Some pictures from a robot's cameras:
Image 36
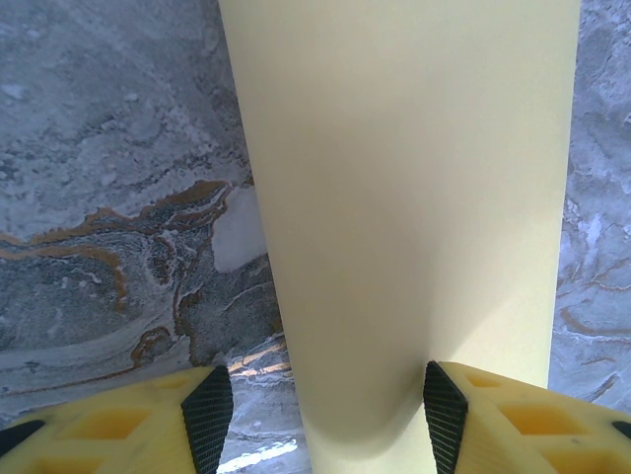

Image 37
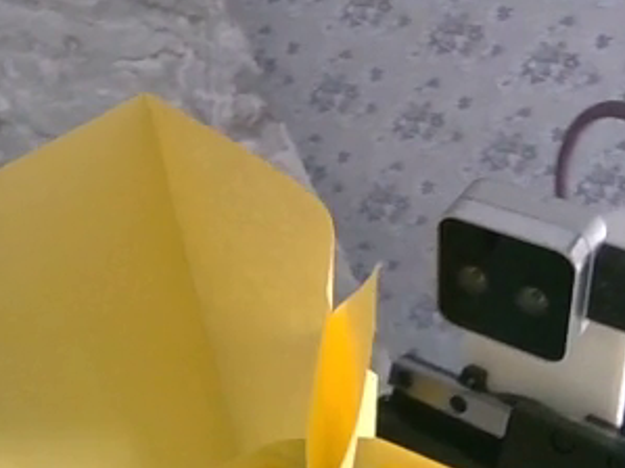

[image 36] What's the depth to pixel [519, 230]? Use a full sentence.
The scene depth at pixel [519, 230] is 0.10 meters.
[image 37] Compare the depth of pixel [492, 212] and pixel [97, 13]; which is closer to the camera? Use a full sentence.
Between pixel [492, 212] and pixel [97, 13], the one that comes first in depth is pixel [492, 212].
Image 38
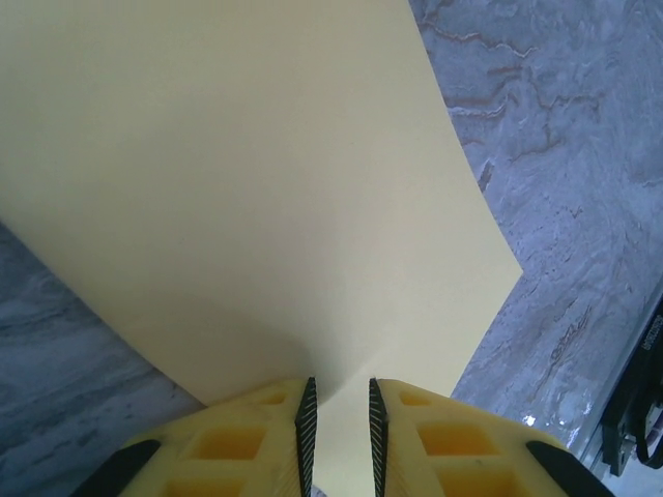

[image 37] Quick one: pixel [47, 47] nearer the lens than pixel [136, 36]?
yep
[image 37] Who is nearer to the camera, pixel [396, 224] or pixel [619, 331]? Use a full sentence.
Comparing pixel [396, 224] with pixel [619, 331], the nearer to the camera is pixel [619, 331].
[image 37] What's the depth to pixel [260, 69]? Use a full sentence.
Relative to the camera, pixel [260, 69] sits at a depth of 0.74 meters.
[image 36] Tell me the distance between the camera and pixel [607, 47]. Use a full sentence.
The camera is separated from pixel [607, 47] by 0.10 meters.
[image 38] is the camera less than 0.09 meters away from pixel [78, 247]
yep
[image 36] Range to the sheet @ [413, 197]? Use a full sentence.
In camera coordinates, the sheet @ [413, 197] has a depth of 0.09 meters.
